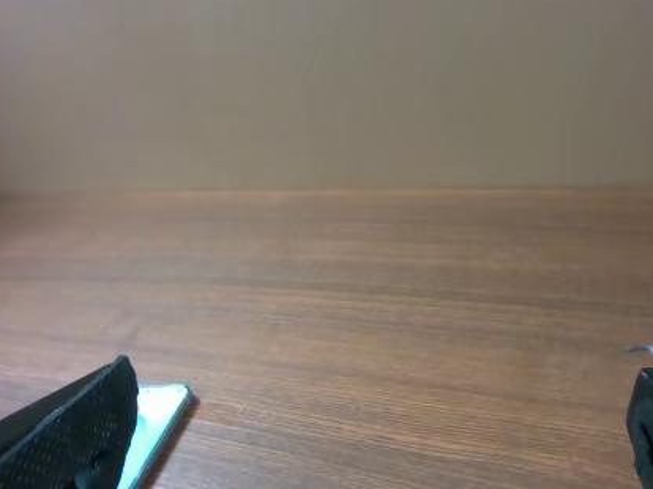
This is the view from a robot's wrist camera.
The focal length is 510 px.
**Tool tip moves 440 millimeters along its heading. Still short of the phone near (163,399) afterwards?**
no

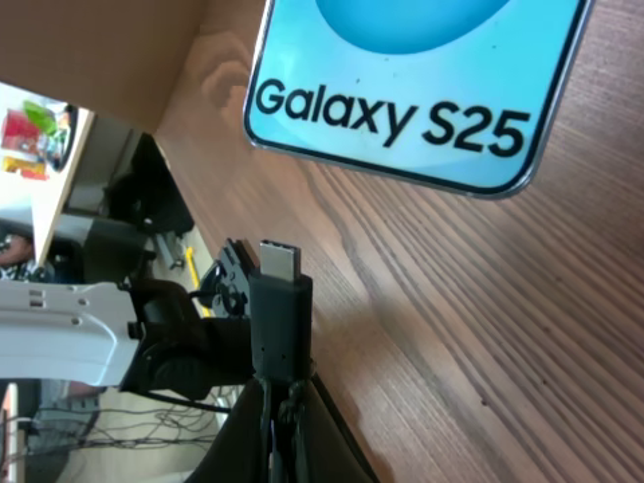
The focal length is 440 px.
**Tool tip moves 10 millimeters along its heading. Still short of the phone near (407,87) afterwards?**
yes

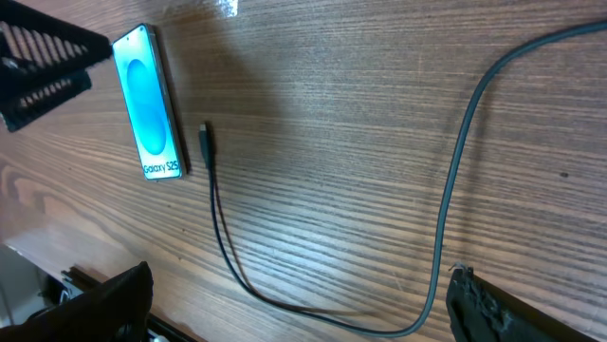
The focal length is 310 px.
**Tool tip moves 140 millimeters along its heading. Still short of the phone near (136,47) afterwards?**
yes

